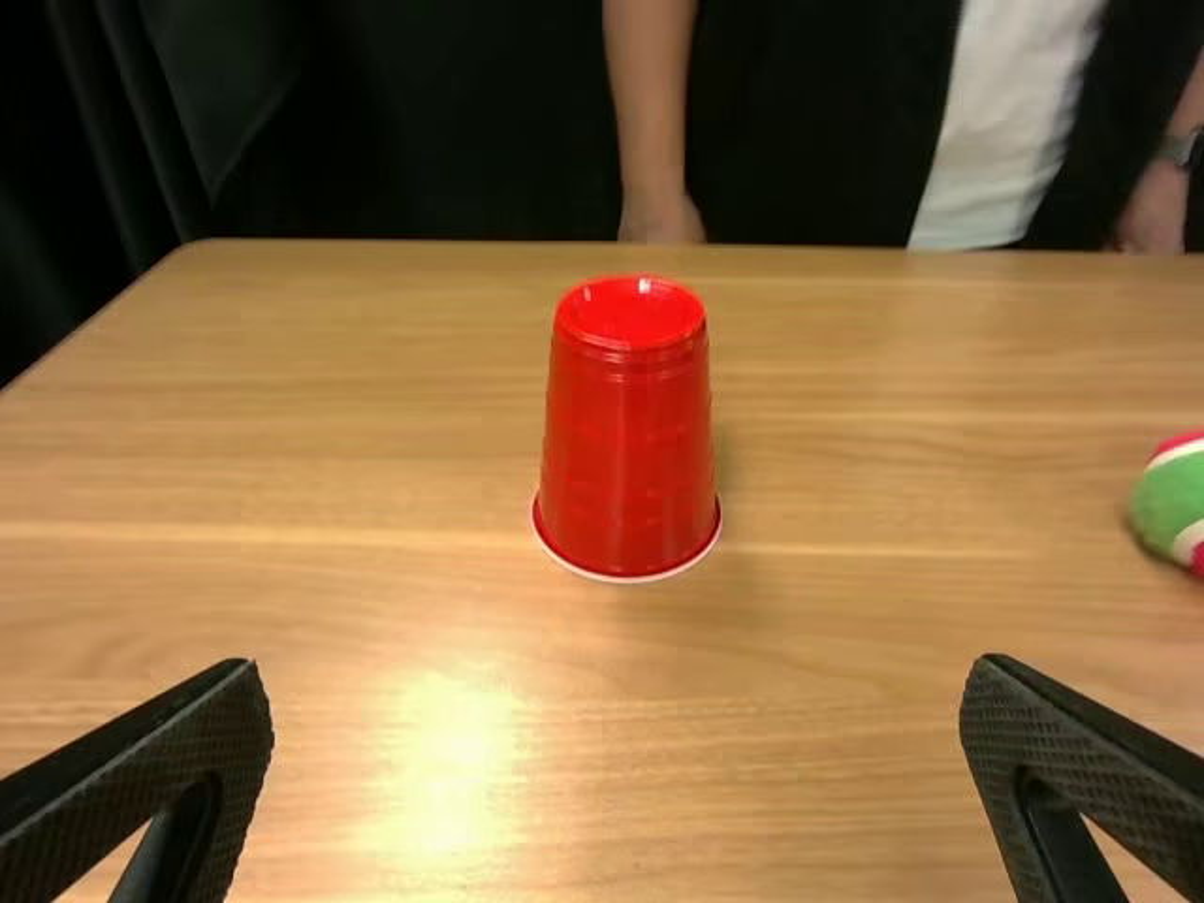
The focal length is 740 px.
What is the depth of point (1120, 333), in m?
0.51
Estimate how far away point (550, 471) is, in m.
0.33
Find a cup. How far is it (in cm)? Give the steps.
Pixel: (625, 512)
Opposite edges: (609, 277), (631, 581)
Size in the image = sqrt((631 - 609)^2 + (581 - 277)^2) = 305 px
Physical size: about 13.6 cm
Distance from the camera = focal length * physical size / size in the image = 740 * 13.6 / 305 = 33.0 cm
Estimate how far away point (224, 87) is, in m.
0.61
